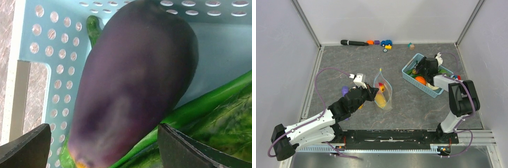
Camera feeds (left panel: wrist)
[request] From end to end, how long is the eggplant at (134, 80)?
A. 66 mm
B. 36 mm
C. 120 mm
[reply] C. 120 mm
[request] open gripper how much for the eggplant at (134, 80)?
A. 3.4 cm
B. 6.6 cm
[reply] B. 6.6 cm
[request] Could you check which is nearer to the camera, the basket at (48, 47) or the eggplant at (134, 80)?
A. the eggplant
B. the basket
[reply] A. the eggplant
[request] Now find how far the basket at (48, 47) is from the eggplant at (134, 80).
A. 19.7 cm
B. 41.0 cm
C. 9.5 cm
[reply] C. 9.5 cm
